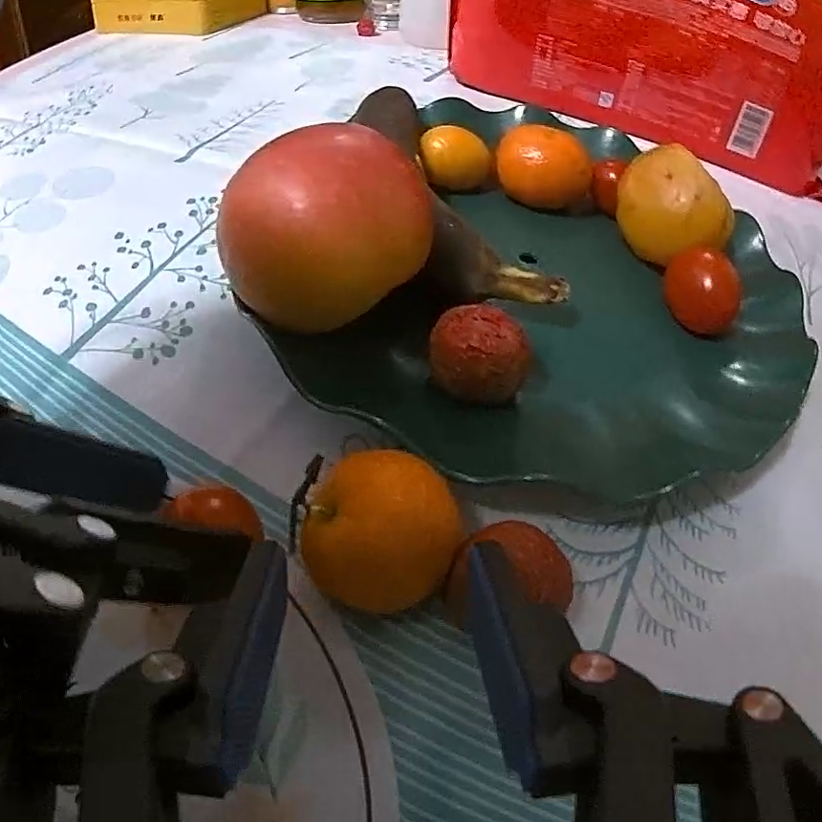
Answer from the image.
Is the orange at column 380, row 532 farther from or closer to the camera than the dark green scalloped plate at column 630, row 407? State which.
closer
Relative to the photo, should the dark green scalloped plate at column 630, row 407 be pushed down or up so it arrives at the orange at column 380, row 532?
down
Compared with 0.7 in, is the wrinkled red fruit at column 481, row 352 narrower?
no
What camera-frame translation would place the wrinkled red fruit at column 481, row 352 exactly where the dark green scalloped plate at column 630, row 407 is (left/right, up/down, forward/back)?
2.2 in to the right, 0.6 in down and 0.7 in forward
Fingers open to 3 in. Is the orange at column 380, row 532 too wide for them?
no
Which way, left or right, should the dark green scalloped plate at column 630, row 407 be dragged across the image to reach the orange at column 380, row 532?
left
